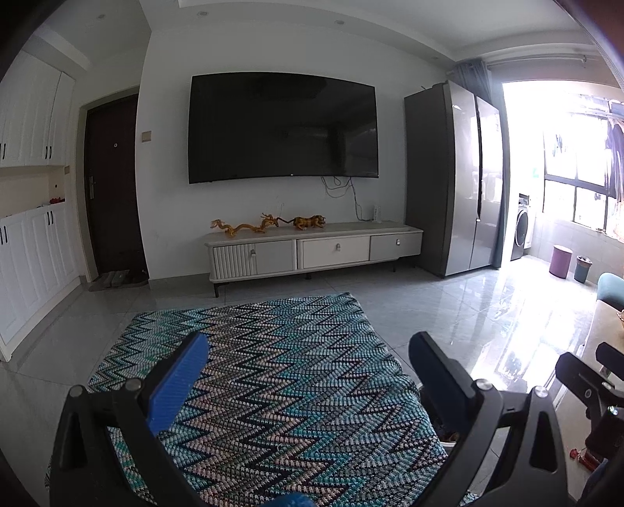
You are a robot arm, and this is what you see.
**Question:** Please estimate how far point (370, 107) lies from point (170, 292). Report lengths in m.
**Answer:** 2.283 metres

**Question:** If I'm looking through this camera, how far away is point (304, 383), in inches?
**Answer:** 13.8 inches

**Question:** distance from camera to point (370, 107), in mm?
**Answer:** 1736 millimetres

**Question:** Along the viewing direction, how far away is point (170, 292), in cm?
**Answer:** 166.0 centimetres

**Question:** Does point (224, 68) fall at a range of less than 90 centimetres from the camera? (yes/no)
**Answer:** no

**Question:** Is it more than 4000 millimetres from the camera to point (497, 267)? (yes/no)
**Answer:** no

